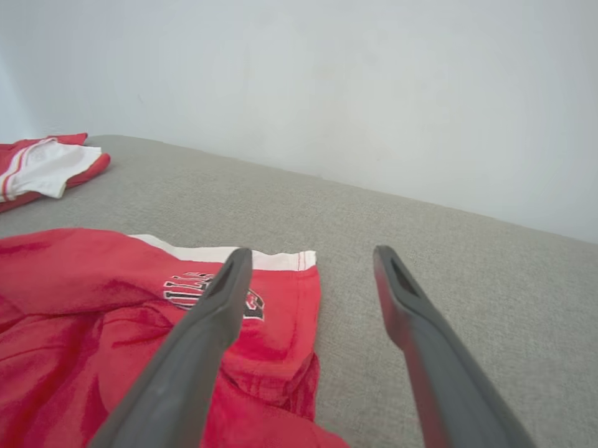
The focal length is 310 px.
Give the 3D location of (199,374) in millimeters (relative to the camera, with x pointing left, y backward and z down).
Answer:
(23, -68, 34)

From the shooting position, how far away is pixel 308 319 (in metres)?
0.209

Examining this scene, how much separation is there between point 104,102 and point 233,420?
885mm

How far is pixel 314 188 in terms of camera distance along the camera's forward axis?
0.413m

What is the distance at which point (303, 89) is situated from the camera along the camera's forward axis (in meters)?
0.557

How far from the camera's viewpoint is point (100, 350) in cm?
18.4

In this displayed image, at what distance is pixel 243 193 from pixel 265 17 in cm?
33.8

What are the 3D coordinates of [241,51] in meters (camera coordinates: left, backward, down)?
(0.101, -0.579, -0.309)

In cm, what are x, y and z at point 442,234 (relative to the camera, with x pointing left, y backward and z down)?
(-15.5, -31.7, 1.1)

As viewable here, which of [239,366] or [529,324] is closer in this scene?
[239,366]

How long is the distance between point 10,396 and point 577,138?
2.085ft

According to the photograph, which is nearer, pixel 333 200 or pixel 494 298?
pixel 494 298

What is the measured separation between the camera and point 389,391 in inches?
7.06

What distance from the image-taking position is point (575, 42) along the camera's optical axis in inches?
14.11

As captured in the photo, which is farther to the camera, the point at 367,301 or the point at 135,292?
the point at 367,301

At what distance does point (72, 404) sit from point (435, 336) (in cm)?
20.9

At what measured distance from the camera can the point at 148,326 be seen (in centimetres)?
19.2

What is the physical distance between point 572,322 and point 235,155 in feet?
2.080

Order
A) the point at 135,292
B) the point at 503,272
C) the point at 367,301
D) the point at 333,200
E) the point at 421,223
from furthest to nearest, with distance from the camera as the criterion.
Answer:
the point at 333,200 > the point at 421,223 > the point at 503,272 > the point at 367,301 > the point at 135,292

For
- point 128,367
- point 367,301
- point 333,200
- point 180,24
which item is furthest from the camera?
point 180,24

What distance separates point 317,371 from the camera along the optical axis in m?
0.191

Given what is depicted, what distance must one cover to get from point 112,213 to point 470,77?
1.635 ft

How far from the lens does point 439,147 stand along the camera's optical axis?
0.491m
